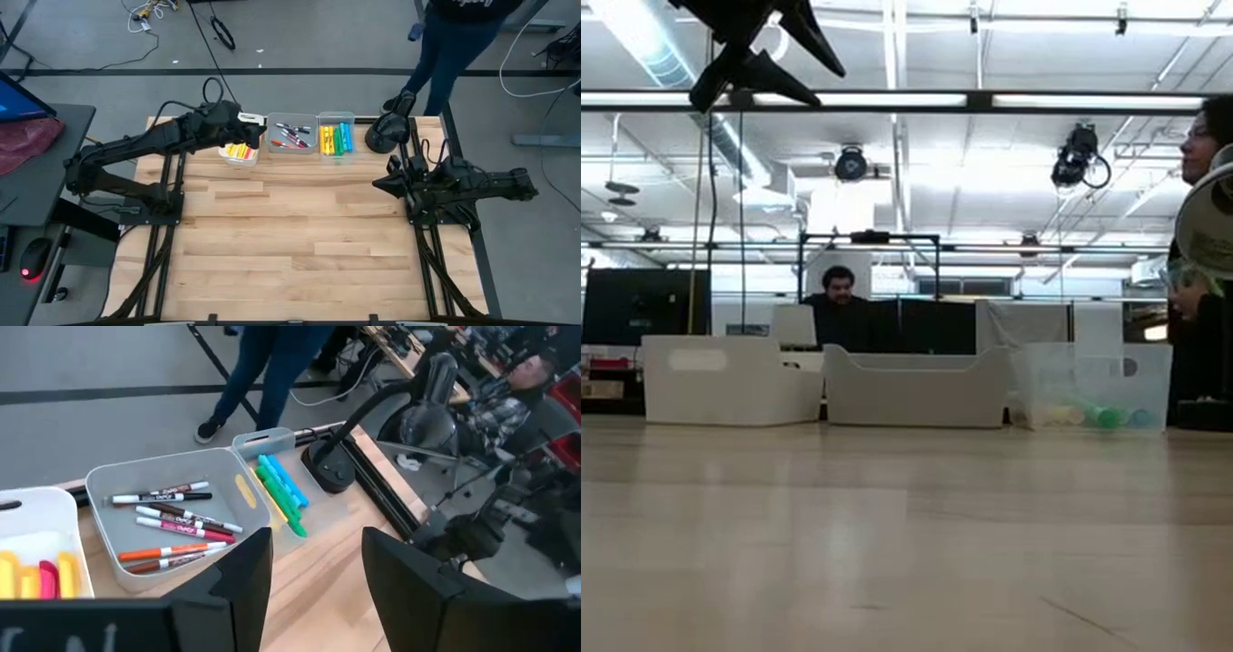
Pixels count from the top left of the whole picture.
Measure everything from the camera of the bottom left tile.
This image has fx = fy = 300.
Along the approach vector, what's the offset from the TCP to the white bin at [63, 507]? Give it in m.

about 0.185 meters

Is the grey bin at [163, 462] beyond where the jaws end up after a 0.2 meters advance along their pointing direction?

yep

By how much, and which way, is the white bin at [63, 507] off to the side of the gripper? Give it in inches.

left 10.0 inches

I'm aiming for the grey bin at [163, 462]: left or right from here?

left

